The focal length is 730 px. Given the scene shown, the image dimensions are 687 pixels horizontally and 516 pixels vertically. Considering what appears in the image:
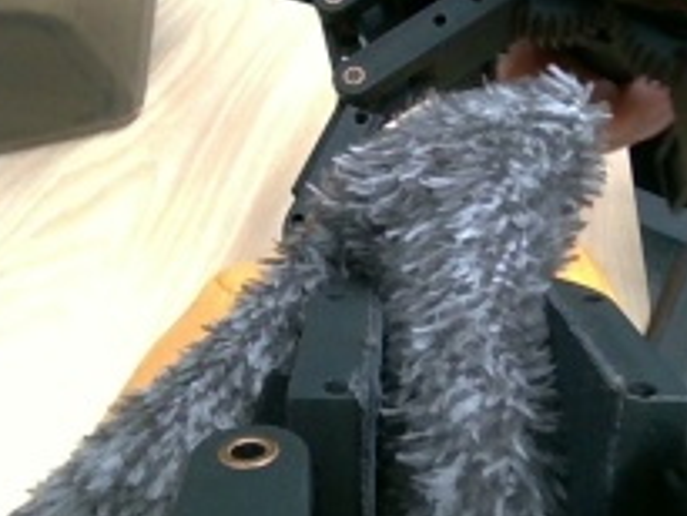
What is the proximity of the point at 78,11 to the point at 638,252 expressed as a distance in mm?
276

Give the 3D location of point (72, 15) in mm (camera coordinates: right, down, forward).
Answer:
(-107, -96, 298)

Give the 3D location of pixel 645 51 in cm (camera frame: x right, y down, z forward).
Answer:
(6.6, -4.5, 15.5)

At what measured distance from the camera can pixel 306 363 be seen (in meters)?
0.083

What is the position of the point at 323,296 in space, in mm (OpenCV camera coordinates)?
(-3, 6, 104)

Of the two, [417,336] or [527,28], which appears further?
[527,28]

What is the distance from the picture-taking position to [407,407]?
0.089 m

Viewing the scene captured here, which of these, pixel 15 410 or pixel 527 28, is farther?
pixel 15 410

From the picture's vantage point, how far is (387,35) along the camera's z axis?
0.555 ft

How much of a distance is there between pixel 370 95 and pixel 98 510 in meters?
0.109

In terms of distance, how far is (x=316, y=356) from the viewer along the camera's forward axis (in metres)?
0.084

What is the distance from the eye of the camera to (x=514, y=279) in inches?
3.73

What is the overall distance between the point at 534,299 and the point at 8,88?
272 millimetres

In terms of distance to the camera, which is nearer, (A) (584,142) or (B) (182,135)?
(A) (584,142)

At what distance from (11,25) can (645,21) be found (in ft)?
0.764

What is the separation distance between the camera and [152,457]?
0.327 feet

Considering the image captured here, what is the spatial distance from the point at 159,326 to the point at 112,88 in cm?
12.6

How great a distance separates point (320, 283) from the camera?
0.112 m

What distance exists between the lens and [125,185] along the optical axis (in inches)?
12.62

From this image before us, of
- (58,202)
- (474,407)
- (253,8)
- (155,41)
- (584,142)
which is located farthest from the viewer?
(253,8)

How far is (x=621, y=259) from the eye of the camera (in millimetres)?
349

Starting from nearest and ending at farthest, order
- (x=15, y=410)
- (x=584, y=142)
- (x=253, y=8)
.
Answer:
(x=584, y=142), (x=15, y=410), (x=253, y=8)

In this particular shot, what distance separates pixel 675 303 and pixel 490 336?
2.63 inches
